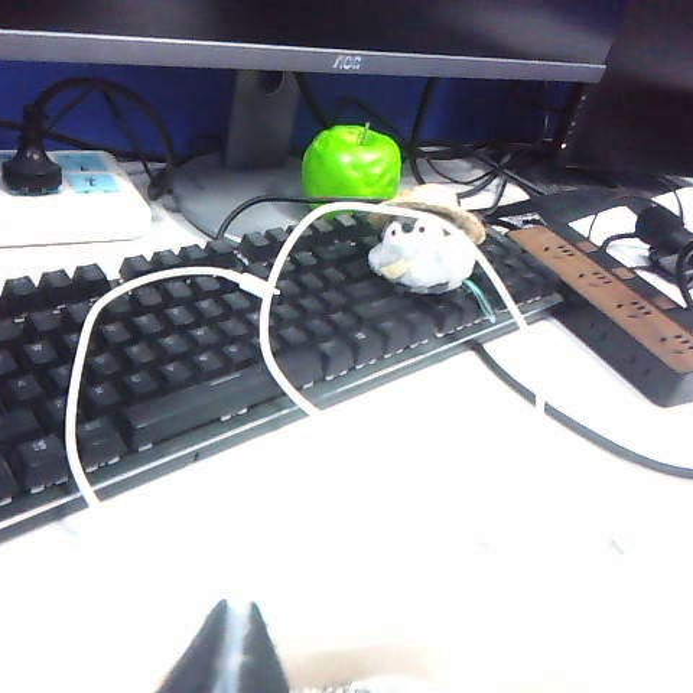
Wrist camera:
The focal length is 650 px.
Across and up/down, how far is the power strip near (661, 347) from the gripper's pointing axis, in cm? right: 25.1 centimetres; down: 13.7 centimetres
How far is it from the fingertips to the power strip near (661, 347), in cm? 43.7 centimetres
